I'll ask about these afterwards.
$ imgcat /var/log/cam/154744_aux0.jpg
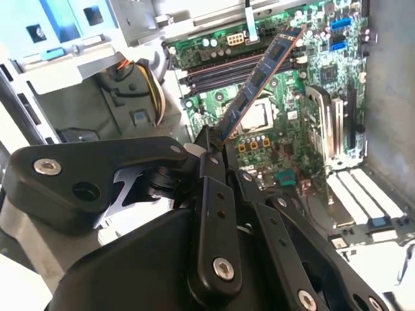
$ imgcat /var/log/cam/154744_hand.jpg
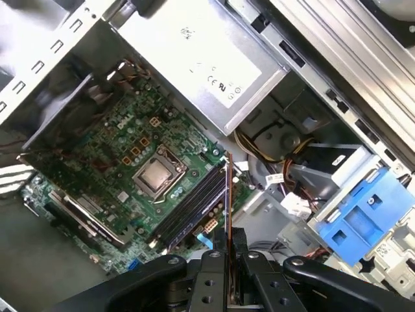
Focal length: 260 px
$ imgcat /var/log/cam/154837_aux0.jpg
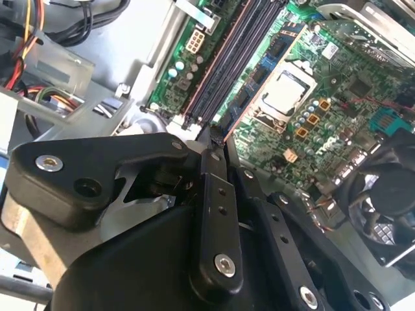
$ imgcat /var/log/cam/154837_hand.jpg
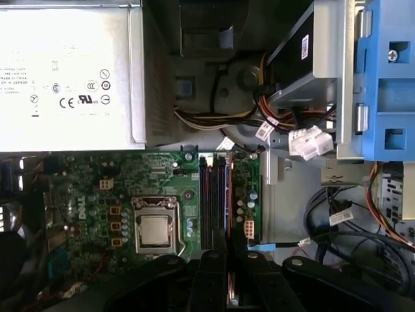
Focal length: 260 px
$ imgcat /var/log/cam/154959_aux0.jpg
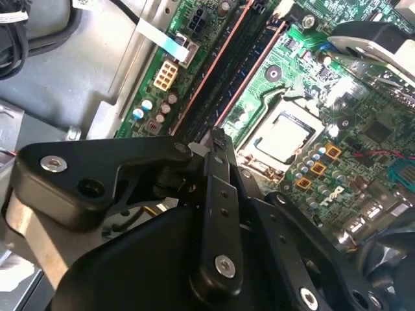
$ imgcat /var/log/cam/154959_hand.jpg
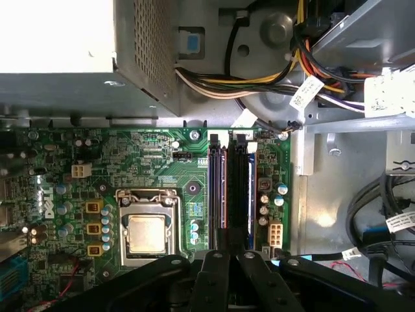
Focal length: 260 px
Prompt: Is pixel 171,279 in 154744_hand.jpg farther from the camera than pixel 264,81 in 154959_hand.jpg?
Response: No

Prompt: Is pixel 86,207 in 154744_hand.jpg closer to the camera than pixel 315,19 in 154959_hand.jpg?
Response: No

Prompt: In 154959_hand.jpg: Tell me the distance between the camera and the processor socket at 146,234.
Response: 211 millimeters

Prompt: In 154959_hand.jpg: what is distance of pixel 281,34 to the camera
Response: 214 millimeters

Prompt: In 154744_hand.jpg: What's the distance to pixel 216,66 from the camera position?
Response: 219 millimeters

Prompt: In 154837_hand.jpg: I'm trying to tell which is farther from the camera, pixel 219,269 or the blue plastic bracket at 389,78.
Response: The blue plastic bracket at 389,78

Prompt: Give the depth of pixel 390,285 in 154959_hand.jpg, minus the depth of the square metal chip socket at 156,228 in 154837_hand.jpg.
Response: -65 millimeters

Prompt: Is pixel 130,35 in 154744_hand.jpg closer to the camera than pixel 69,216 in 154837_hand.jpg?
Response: Yes

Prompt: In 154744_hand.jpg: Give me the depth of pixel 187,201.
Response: 365 millimeters

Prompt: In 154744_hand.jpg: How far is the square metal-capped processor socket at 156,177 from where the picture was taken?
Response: 363 millimeters

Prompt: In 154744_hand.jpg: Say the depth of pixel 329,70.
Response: 207 millimeters

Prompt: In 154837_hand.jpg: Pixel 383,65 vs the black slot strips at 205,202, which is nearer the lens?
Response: Pixel 383,65

